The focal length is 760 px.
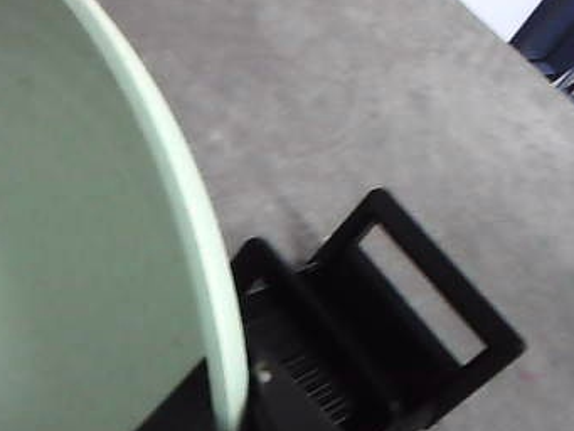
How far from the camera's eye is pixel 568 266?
0.66 meters

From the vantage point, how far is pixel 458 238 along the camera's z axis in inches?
23.77

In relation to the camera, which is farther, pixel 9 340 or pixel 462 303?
pixel 462 303

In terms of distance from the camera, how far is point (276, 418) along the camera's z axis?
4.08 inches

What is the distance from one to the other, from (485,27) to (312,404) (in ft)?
3.04

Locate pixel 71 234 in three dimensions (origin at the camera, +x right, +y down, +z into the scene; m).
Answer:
(-0.046, 0.004, 0.160)

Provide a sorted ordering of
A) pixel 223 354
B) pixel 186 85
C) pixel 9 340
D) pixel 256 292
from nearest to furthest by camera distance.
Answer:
pixel 223 354 → pixel 9 340 → pixel 256 292 → pixel 186 85

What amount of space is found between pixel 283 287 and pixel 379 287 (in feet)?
0.35

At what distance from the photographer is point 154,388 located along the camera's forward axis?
0.489ft

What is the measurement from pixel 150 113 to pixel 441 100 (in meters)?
0.68

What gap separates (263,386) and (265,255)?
0.827 ft

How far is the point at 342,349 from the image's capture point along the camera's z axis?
1.139 ft

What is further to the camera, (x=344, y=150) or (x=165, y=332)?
(x=344, y=150)

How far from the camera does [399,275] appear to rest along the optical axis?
536 millimetres

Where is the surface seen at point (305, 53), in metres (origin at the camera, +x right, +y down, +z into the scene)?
(0.016, -0.146, 0.689)

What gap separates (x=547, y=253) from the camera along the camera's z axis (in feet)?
2.15

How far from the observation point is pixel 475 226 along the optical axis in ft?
2.06

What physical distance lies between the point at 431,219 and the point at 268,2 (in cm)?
26.9

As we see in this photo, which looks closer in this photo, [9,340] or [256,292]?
[9,340]

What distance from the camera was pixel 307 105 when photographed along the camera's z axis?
0.63 m

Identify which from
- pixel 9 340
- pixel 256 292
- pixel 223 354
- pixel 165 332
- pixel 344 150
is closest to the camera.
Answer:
pixel 223 354

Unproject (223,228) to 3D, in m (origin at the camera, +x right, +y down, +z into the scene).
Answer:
(-0.040, 0.008, 0.474)

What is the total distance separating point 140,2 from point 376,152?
0.23m
